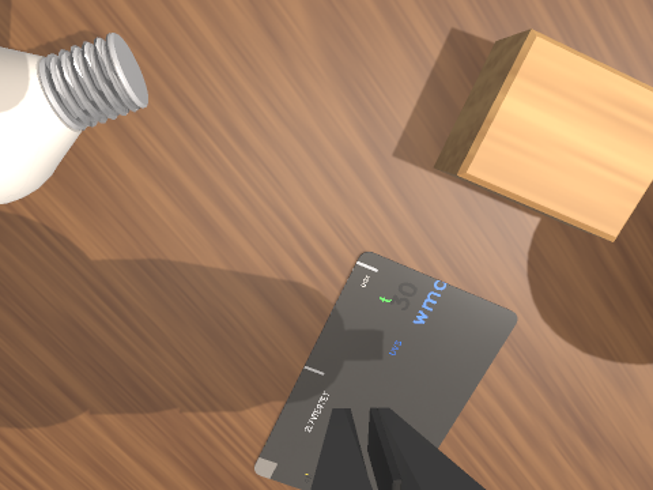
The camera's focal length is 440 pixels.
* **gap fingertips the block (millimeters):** 88
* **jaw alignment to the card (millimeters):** right by 13, then up by 5
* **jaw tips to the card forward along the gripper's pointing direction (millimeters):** 24
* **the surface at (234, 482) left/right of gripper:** left
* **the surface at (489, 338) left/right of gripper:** right
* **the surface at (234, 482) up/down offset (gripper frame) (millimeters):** down by 42
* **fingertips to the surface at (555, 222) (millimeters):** 82
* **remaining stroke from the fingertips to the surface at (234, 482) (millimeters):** 24
